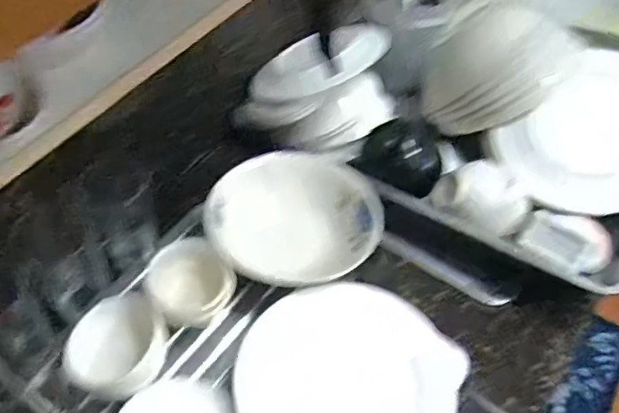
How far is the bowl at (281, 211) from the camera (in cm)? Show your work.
Edges: (202, 217), (384, 217)
Actual size ≈ 24.4 cm
Size in pixels = 384 - 202 = 182 px
Focal length ≈ 570 px
Distance = focal length * actual size / size in pixels = 570 * 24.4 / 182 = 76.4 cm
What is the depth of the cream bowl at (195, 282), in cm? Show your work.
Edges: (161, 249), (218, 316)
Actual size ≈ 10.9 cm
Size in pixels = sqrt((218 - 161)^2 + (316 - 249)^2) = 88 px
Distance = focal length * actual size / size in pixels = 570 * 10.9 / 88 = 70.6 cm
